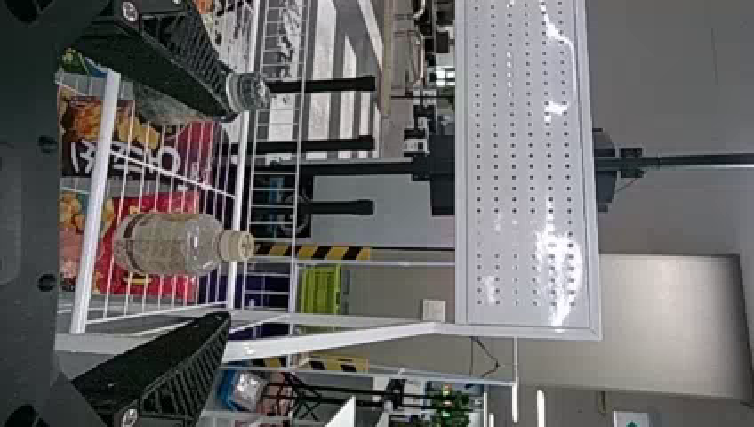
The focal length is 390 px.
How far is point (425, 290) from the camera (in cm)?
217.7
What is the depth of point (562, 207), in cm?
53.4
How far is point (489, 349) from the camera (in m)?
1.97
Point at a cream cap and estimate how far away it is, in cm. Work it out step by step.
Location: (237, 246)
Edges: (219, 245), (253, 245)
Size in the image = 253 - 219 = 34 px
Real size: about 3.2 cm
Depth = focal length * real size / size in the image = 390 * 3.2 / 34 = 36.7 cm
